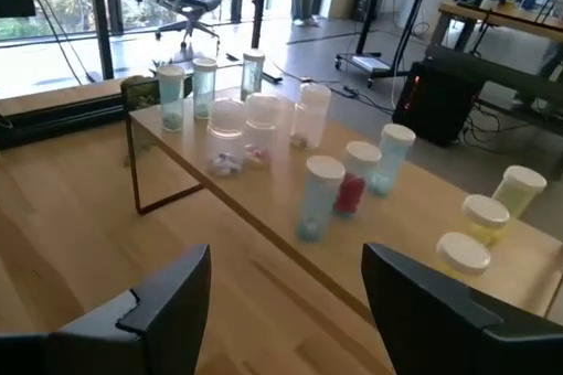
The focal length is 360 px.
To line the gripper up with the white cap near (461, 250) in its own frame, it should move 0.134 meters right and 0.070 meters down.
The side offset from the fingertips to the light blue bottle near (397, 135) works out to 0.104 meters right.
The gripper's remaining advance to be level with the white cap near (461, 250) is 0.128 meters.
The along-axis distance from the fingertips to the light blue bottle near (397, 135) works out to 0.197 meters.
